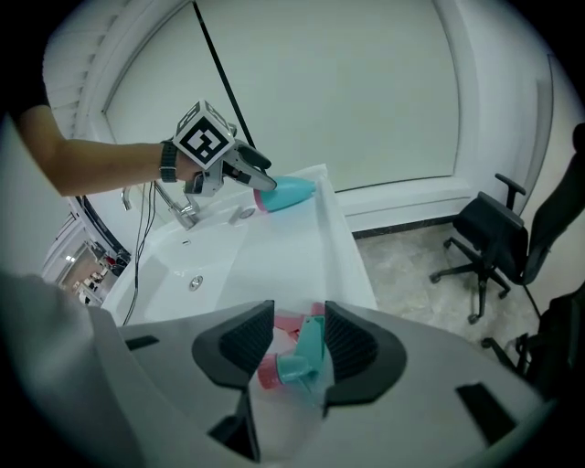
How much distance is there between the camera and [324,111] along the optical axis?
0.741m

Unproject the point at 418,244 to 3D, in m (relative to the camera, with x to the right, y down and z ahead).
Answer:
(1.059, 0.080, 0.954)

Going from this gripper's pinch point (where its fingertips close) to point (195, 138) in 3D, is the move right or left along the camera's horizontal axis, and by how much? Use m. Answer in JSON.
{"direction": "left", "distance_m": 0.119}

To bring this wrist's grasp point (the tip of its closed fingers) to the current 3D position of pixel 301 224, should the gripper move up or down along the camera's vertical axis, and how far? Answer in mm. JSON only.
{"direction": "up", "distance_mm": 75}

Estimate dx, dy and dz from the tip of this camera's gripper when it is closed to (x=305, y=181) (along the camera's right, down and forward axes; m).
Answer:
(0.032, -0.183, 0.212)

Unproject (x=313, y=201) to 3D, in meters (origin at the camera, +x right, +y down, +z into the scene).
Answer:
(0.041, -0.079, 0.314)

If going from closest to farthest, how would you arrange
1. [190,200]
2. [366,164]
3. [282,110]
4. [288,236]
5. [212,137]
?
[212,137], [288,236], [190,200], [282,110], [366,164]

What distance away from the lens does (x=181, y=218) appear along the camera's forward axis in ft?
1.424

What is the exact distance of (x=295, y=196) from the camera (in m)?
0.316

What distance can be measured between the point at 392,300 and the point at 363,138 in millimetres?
1167

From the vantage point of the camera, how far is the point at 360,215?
101.6 cm

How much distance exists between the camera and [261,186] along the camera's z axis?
0.254m

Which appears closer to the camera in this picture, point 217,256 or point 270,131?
point 217,256

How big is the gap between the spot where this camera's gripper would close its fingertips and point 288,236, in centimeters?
16.2

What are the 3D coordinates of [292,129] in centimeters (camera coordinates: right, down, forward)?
(-2.4, -76.6, 85.0)

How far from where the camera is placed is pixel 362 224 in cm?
106.9

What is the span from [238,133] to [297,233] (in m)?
1.100

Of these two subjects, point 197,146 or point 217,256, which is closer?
point 197,146

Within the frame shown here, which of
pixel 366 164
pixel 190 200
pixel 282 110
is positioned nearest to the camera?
pixel 190 200

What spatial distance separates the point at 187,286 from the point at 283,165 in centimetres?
102.8

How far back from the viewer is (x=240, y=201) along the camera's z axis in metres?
0.426

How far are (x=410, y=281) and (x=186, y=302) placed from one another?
1.288m

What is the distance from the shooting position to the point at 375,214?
3.259ft

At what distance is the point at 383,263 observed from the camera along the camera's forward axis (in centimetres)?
96.3

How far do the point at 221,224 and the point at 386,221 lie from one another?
1.169m

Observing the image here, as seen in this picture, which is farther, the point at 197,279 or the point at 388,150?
the point at 388,150

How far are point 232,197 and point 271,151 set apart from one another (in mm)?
767
